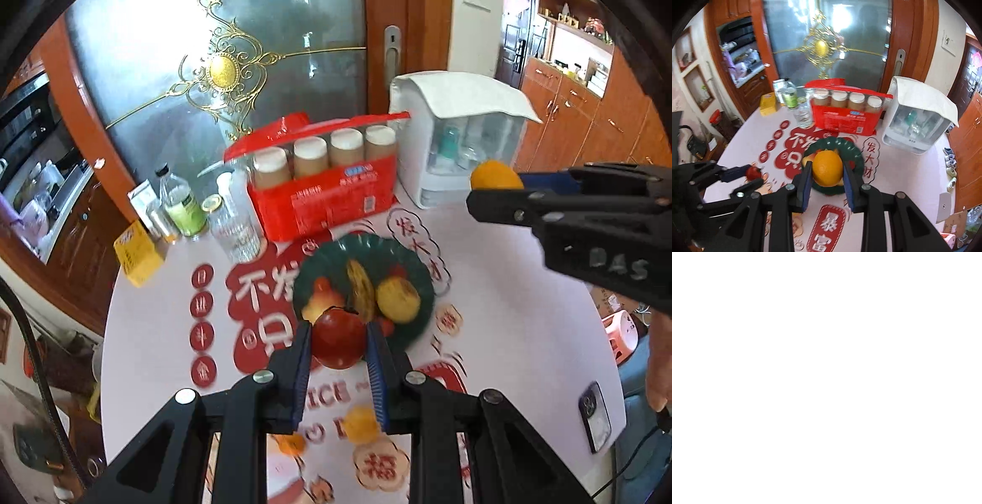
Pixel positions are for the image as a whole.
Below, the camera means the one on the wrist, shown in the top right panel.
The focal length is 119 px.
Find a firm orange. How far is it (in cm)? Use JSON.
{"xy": [827, 167], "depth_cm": 10.1}
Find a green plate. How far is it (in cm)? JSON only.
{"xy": [856, 153], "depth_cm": 45.7}
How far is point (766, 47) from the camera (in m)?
0.464
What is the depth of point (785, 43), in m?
0.453
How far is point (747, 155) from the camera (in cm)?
48.8
